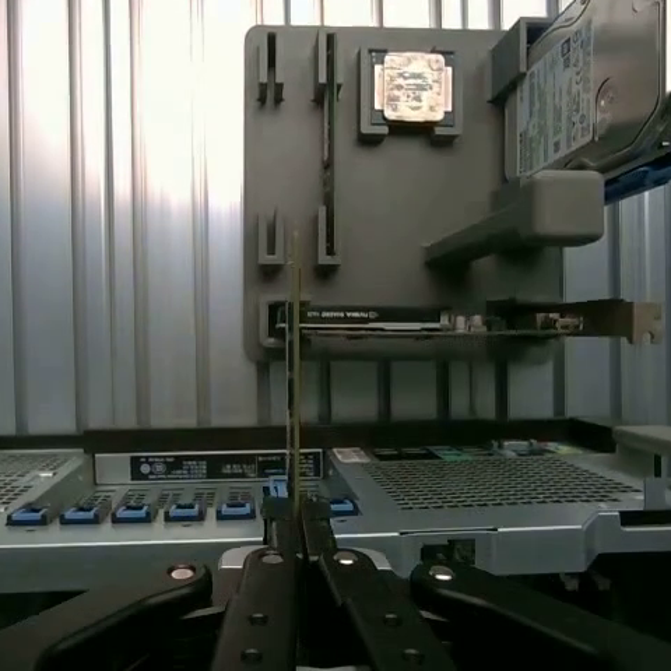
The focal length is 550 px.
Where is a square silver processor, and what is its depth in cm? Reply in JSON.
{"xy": [413, 90], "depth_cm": 34.2}
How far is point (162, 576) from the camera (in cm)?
9.8
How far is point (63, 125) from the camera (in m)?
0.357
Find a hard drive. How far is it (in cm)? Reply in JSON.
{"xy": [596, 105], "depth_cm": 25.8}
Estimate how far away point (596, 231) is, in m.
0.221
